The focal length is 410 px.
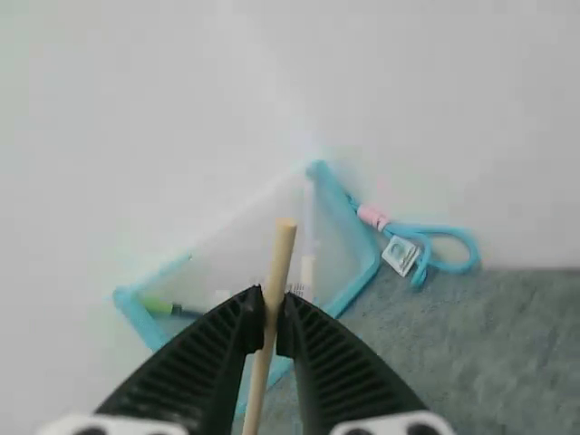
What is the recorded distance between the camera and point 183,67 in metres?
0.35

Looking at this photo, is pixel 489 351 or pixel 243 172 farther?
pixel 243 172

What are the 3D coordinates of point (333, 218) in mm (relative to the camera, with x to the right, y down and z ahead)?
(31, 1, 370)

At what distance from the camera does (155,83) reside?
1.095 ft

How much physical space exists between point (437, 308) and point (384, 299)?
4.9 cm

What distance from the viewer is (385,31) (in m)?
0.30

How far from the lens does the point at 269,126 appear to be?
14.75 inches

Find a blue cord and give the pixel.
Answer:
(434, 240)

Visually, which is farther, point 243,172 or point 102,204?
point 243,172

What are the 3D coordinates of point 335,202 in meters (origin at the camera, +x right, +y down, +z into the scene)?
(0.033, -0.014, 0.373)

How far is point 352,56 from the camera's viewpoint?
0.33m

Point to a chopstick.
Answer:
(279, 257)

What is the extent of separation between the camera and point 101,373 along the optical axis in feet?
0.94

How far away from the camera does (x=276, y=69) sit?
0.38 meters

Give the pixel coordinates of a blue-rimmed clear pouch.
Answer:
[227,263]

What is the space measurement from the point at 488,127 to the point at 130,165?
263 millimetres

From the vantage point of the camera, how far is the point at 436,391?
0.679 ft

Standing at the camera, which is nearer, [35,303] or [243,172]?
[35,303]

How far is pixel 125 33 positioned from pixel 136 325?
231 millimetres

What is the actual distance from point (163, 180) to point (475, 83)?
238 mm
